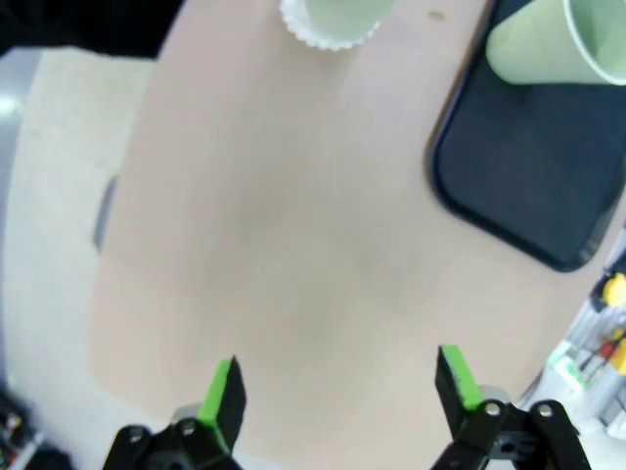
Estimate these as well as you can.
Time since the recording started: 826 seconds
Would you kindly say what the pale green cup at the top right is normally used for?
It is normally used for holding drinks.
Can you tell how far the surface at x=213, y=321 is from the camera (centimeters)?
39.6 cm.
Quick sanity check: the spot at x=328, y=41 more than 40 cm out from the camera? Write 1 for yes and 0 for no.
0
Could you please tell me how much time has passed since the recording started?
826 seconds
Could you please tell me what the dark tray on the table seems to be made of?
It seems to be made of plastic.
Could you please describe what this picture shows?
A gripper with green-edged black fingers is above a beige table that holds a black tray with a pale green cup on it and a pale item with a scalloped rim, with a light floor and some clutter beyond the table.
